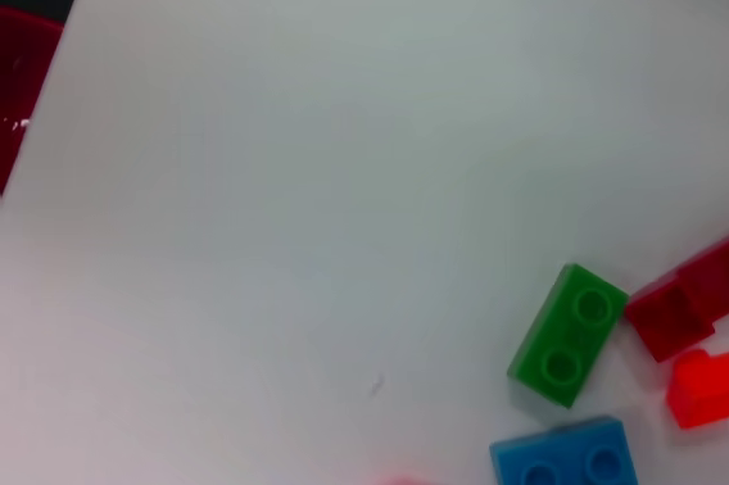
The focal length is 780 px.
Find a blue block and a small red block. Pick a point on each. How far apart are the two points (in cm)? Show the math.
Blue block: pixel (565, 463), depth ≈ 18.2 cm
Small red block: pixel (709, 389), depth ≈ 18.3 cm
Offset in the image plane ≈ 3.8 cm
Depth offset = 18.3 - 18.2 = 0.1 cm
Straight-line distance = √(offset in the image plane² + depth offset²) = √(3.8² + 0.1²) = 3.8 cm
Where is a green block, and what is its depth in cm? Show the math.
Position in the image: (567, 335)
Edge pixels: (537, 391), (599, 277)
Apparent span = √((599 - 537)² + (391 - 277)²) = 130 px
Actual span ≈ 3.1 cm
Distance from the camera = focal length × actual span / apparent span = 780 × 3.1 / 130 = 18.6 cm
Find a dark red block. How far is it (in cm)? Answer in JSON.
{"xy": [725, 282], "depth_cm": 19.5}
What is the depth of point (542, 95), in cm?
20.6
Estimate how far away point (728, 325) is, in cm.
20.0
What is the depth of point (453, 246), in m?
0.20
